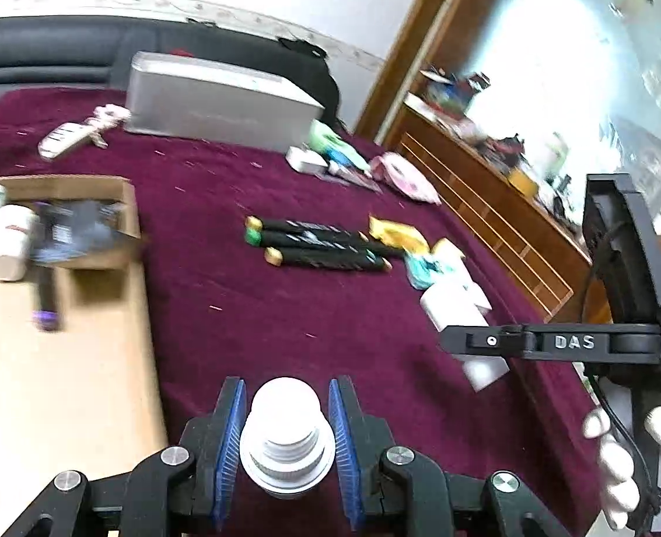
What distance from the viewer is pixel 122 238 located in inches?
7.95

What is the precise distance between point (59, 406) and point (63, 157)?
0.323 m

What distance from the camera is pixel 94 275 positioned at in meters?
0.225

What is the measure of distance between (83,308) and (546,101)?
5.009 ft

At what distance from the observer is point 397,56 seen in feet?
5.108

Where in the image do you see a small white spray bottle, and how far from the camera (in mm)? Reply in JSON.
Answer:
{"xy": [286, 444], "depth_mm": 84}

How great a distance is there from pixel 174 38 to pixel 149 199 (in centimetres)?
125.7

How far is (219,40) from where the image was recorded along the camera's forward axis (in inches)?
49.33

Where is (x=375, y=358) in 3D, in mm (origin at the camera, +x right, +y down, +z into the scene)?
(40, 77, 301)

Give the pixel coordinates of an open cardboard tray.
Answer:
[128, 332]

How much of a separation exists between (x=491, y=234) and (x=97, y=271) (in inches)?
45.55

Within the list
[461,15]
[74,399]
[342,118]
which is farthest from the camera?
[342,118]

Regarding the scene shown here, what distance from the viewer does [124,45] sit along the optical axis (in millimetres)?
1018

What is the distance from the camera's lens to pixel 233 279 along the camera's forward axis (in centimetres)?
29.9

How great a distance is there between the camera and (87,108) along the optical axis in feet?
1.424

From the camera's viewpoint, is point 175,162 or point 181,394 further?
point 175,162

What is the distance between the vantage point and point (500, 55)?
125.0cm

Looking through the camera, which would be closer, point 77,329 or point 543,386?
point 77,329

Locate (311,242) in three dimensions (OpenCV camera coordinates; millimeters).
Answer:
(-20, -27, 369)
